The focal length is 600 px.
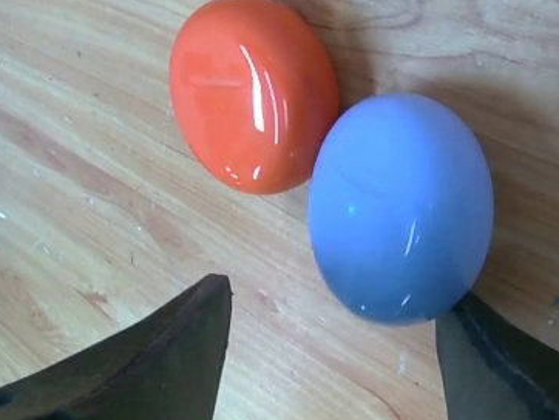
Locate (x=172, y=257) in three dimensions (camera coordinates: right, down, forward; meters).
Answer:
(-0.038, 0.017, 0.224)

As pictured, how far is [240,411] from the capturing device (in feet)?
0.756

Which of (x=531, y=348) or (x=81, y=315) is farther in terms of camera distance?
(x=81, y=315)

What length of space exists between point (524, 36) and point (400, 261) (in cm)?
5.1

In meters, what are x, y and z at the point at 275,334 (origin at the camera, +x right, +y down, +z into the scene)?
(-0.001, 0.041, 0.199)

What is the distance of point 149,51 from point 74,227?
4.06 inches

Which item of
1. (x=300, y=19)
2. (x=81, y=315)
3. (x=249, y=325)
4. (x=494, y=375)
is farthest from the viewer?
(x=81, y=315)

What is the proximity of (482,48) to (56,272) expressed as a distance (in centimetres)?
23.4

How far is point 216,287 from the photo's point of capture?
0.459ft

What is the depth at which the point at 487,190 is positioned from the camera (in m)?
0.112

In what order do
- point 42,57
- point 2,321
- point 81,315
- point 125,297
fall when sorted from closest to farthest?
1. point 42,57
2. point 125,297
3. point 81,315
4. point 2,321

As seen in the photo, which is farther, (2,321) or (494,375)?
(2,321)

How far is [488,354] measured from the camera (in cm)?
9.3

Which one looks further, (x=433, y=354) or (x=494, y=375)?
(x=433, y=354)

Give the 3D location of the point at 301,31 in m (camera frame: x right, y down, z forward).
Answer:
(0.005, -0.040, 0.134)

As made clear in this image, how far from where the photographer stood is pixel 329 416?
0.195 meters

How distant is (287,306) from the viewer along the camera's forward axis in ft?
0.624

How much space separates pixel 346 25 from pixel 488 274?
67 millimetres

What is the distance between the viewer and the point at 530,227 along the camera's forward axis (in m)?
0.126

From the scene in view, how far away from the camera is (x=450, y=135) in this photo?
111 millimetres

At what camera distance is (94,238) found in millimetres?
257

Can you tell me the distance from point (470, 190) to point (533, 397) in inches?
1.77

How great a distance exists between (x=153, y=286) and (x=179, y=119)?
0.098 meters
